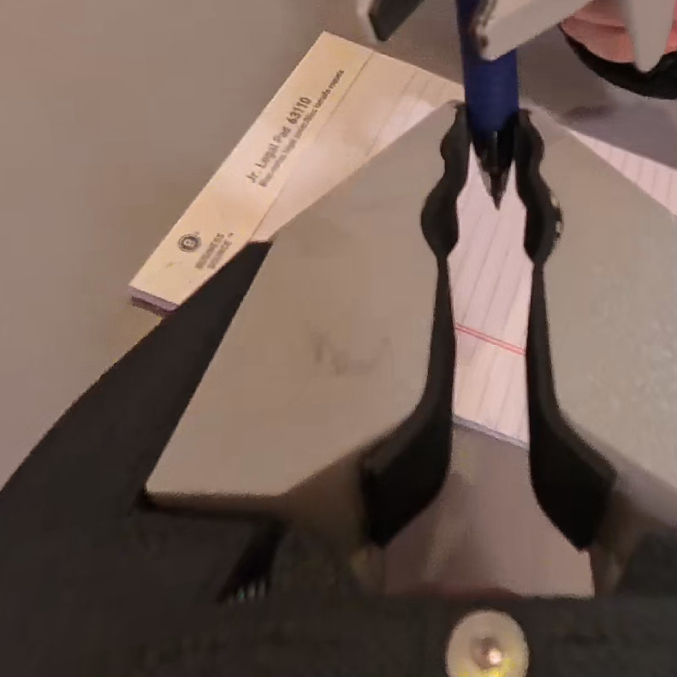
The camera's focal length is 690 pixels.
**From where the camera stands, is point [287, 8] or point [301, 424] closer? Reply in plain English.**
In the depth comparison of point [287, 8] and point [301, 424], the closer one is point [301, 424].

**How far is point [147, 168] from me, looking through this camera? Reply in plain English.**
The camera sees point [147, 168] at a depth of 9.3 inches.

**what depth is point [543, 642] at
Reply in plain English.**
In camera coordinates, point [543, 642] has a depth of 2.2 inches.

